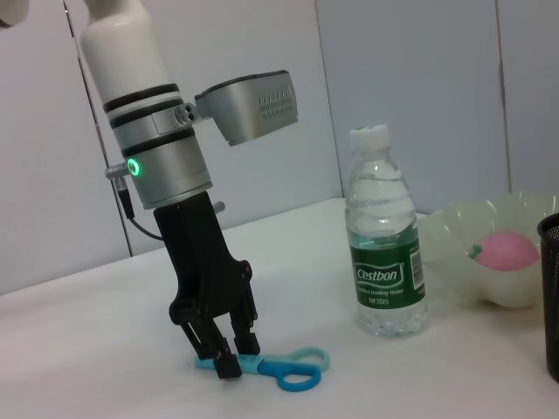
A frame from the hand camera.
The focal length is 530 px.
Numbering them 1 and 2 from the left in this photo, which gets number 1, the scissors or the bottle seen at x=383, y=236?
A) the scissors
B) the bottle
A)

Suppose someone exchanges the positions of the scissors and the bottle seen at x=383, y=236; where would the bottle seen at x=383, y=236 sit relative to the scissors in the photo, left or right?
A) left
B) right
A)

